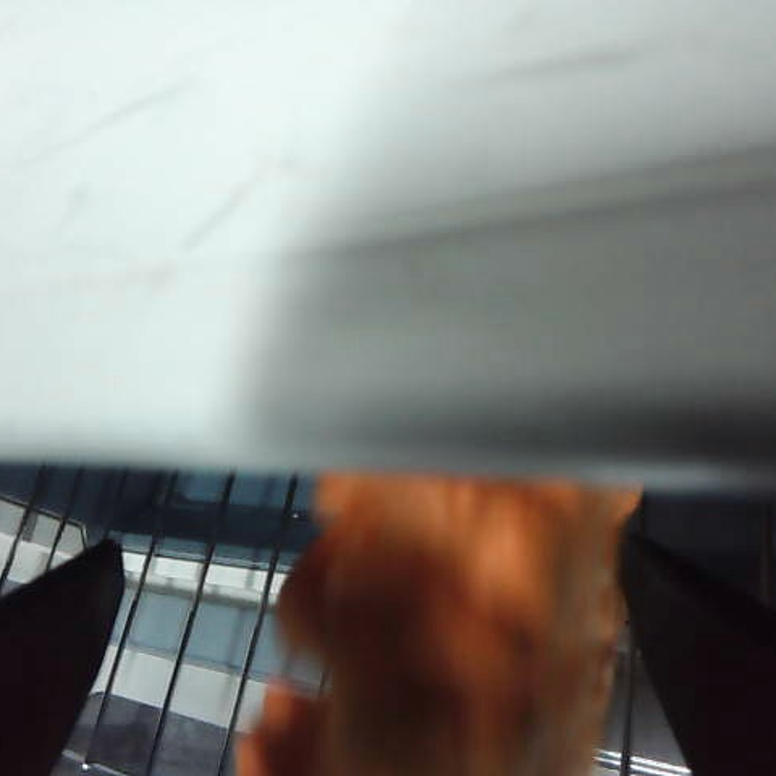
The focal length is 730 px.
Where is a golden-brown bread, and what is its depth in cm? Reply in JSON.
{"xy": [458, 602], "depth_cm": 10.4}
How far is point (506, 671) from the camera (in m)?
0.102
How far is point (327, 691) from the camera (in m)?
0.109
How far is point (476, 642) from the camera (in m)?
0.102
